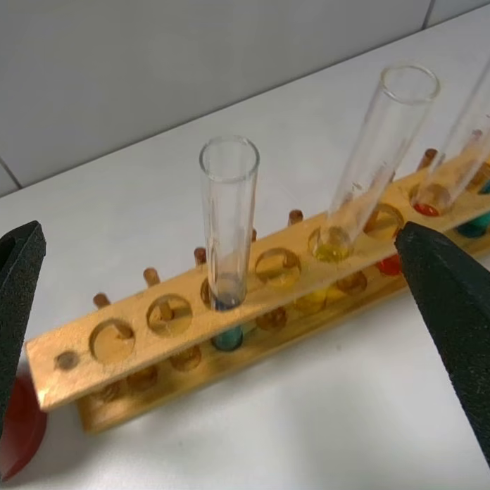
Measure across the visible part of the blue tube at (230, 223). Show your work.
Real size ≈ 1.7 cm
Endpoints: (204, 223), (252, 223)
Size in the image = 252 - 204 = 48 px
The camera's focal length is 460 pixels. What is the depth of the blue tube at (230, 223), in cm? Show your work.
Depth = focal length * real size / size in the image = 460 * 1.7 / 48 = 16.3 cm
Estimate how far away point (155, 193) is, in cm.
37.0
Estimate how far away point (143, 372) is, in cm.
28.3
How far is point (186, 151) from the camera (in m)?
0.387
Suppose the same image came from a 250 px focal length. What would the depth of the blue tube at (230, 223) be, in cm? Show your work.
Depth = focal length * real size / size in the image = 250 * 1.7 / 48 = 8.9 cm
